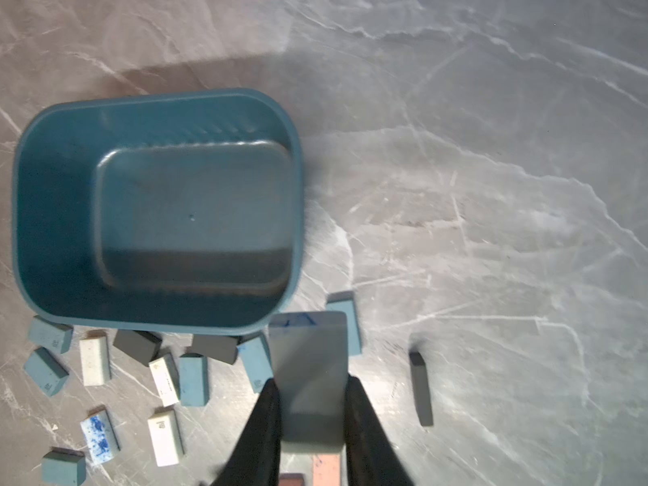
- the surface at 502,349 vs the surface at 37,462 closest: the surface at 502,349
- the surface at 74,118 distance from lens: 9 in
- the surface at 204,315 distance to camera: 8 in
- the surface at 387,150 observed depth: 9 in
- additional distance the surface at 495,334 beyond the surface at 312,359: 6 in
- the surface at 495,334 → the surface at 74,118 length: 15 in
